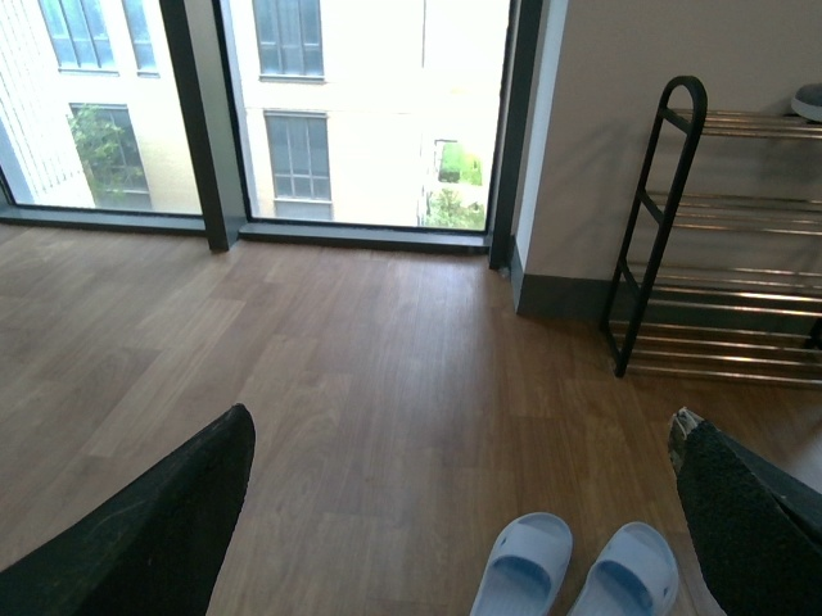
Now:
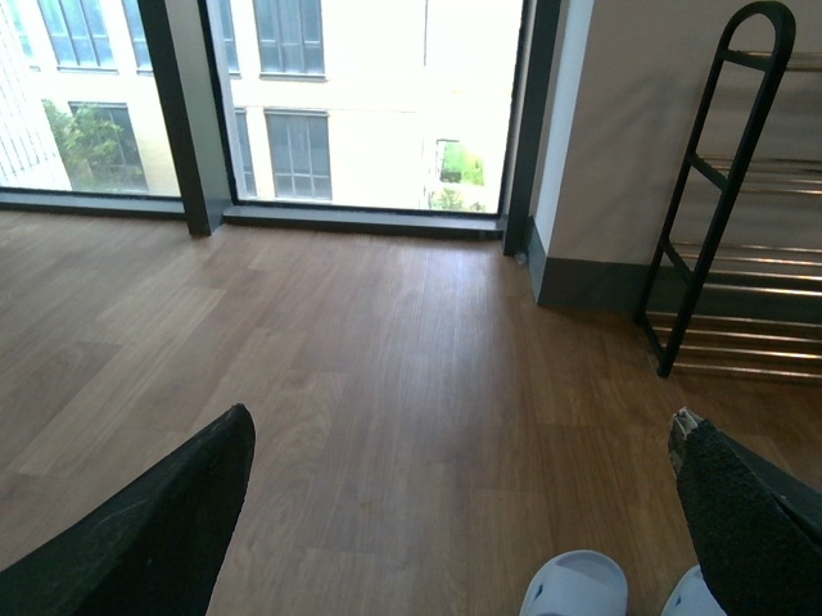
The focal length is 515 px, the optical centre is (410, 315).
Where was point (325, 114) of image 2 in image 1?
[324, 116]
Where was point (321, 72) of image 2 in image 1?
[320, 74]
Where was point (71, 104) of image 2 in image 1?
[72, 106]
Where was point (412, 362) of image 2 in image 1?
[413, 363]
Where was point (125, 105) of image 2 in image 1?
[125, 107]
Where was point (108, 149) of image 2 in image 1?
[109, 150]
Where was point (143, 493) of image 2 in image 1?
on the gripper
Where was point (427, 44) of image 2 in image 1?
[426, 44]
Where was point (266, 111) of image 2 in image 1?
[266, 112]
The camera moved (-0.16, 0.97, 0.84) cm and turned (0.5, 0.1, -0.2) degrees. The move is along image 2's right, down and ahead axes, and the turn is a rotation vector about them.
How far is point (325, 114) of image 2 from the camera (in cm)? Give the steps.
Same point in image 1: (324, 116)
Lens distortion: small
With the camera's turn undone = (324, 116) rotated by (-0.5, -0.1, 0.2) degrees = (324, 121)
Shift in y = 121 - 114 = 7 px, too small to triangulate
Estimated depth ≈ 146.4 cm
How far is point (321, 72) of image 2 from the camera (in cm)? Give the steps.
Same point in image 1: (320, 74)
Lens distortion: small
With the camera's turn undone = (320, 74) rotated by (-0.5, -0.1, 0.2) degrees = (320, 79)
Shift in y = 79 - 72 = 7 px, too small to triangulate
Estimated depth ≈ 140.1 cm
